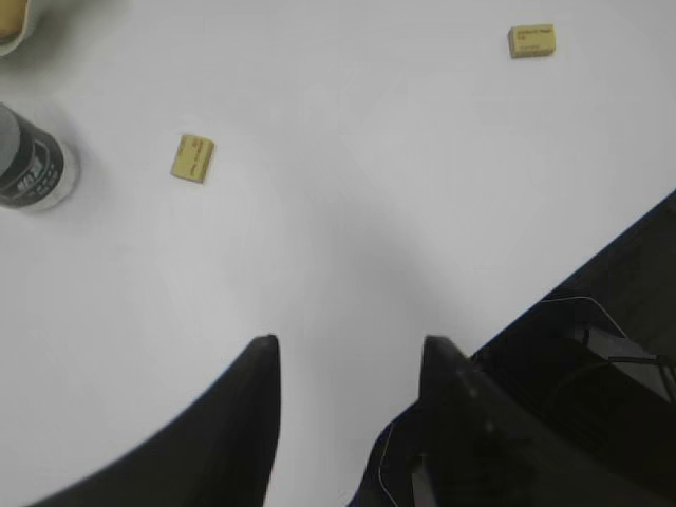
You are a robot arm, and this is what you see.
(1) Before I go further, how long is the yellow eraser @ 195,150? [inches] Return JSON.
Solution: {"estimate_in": 1.3}
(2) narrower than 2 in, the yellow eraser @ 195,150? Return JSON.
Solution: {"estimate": true}
